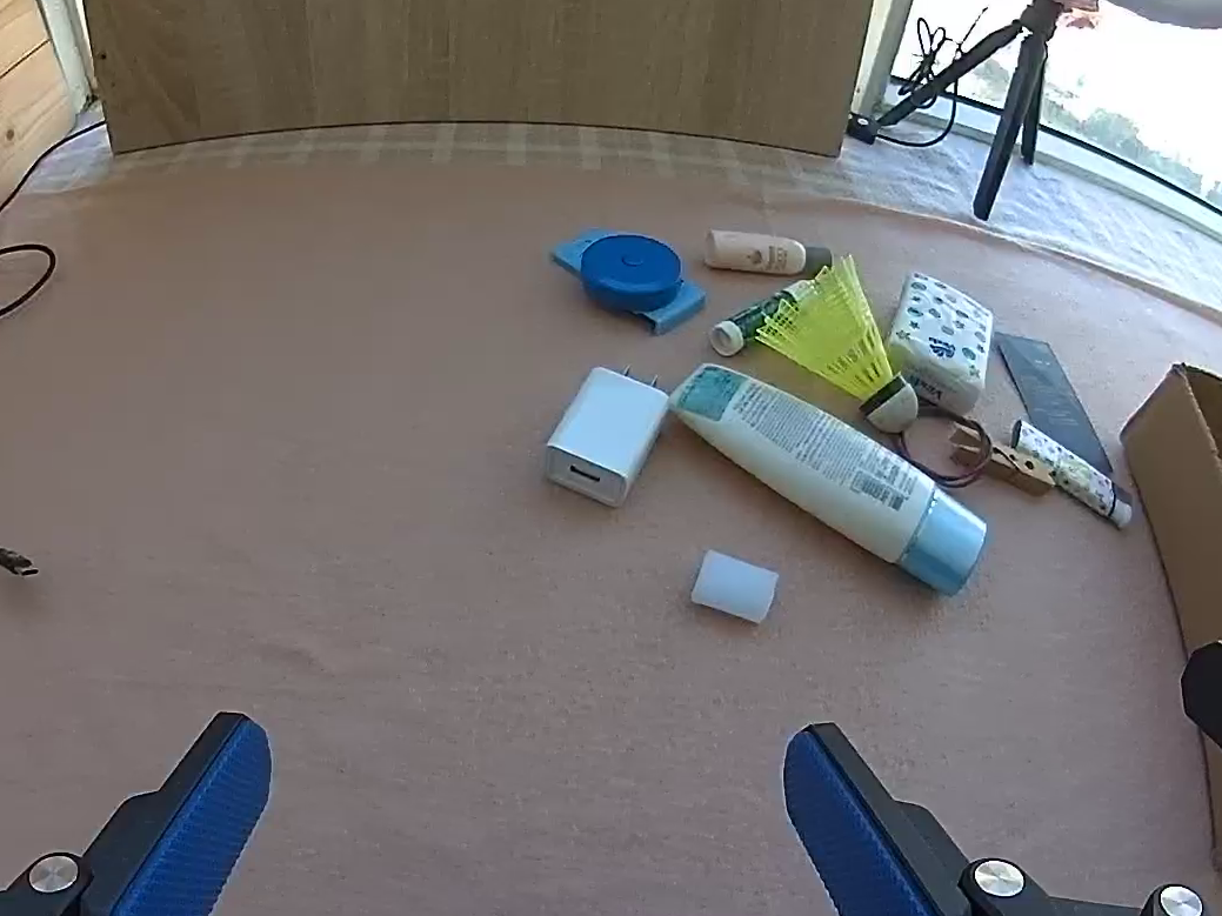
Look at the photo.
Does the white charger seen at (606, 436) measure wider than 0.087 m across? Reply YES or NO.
NO
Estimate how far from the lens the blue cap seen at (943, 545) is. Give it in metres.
0.247 m from the camera.
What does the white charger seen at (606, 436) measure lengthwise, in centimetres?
It comes to about 5.2 cm.
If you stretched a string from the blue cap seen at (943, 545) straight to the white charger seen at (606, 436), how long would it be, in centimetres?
13.9 cm or so.
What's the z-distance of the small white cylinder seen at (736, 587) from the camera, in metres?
Roughly 0.253 m.
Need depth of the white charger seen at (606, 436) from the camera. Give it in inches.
Estimated at 10.7 in.
